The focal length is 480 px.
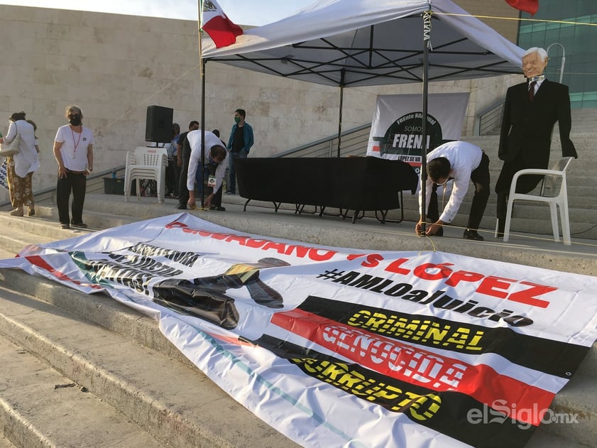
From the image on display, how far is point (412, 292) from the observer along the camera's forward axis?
2.78 m

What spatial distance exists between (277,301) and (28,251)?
3298 mm

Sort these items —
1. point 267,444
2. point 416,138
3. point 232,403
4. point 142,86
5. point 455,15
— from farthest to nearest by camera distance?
point 142,86 > point 416,138 > point 455,15 > point 232,403 > point 267,444

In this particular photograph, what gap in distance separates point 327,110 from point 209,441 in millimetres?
12740

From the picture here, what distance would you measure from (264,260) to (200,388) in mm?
1473

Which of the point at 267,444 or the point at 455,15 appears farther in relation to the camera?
the point at 455,15

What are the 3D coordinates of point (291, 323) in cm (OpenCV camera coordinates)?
(-4, 53, 258)

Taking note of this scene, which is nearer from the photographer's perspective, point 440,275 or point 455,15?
point 440,275

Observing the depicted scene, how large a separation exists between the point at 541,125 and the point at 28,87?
42.8ft

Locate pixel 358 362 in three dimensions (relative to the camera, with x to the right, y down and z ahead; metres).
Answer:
(0.27, 0.64, 2.22)

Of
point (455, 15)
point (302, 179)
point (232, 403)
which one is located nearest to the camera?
point (232, 403)

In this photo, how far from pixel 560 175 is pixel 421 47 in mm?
3577

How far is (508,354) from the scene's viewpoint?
2.05 m

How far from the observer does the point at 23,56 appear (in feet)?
42.4

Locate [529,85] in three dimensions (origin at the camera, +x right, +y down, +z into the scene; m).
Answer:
(2.09, -1.25, 4.37)

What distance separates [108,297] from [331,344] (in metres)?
2.03

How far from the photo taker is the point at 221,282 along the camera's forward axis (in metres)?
3.40

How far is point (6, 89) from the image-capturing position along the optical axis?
12841 millimetres

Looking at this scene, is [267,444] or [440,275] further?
[440,275]

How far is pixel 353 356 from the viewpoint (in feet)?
7.40

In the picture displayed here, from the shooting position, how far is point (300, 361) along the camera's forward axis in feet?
7.43

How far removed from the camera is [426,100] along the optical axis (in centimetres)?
423

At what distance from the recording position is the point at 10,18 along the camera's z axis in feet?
42.1
